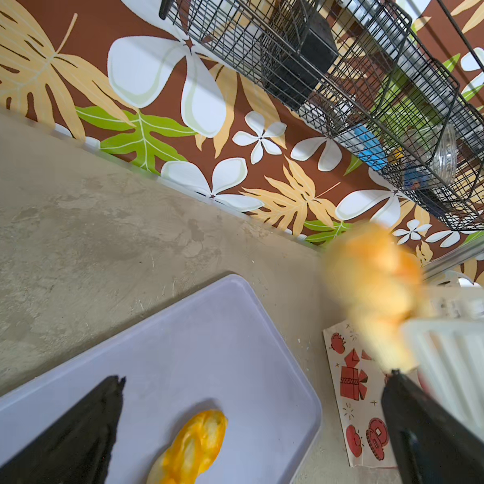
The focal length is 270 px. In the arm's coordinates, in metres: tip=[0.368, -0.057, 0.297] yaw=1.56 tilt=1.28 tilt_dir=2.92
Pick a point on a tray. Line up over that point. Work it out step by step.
Tray: at (206, 355)
Where the gripper would land: (94, 464)
Error right in the image ~ 0.102 m
Error up in the image ~ 0.120 m
Image right, in the arm's axes = (cos(yaw), sin(yaw)) = (cos(1.56), sin(1.56)) = (0.011, 1.000)
Image up, in the arm's axes = (-sin(yaw), cos(yaw)) = (-1.000, 0.011)
Move = error right * image right + error up * image up = 0.102 * (0.011, 1.000) + 0.120 * (-1.000, 0.011) = (-0.119, 0.103) m
Goal = tip + move = (0.368, -0.057) + (-0.119, 0.103) = (0.249, 0.046) m
Length of the move = sqrt((-0.119)**2 + 0.103**2) = 0.157 m
Lined up before the move (within 0.02 m)? 0.157 >= 0.02, so no
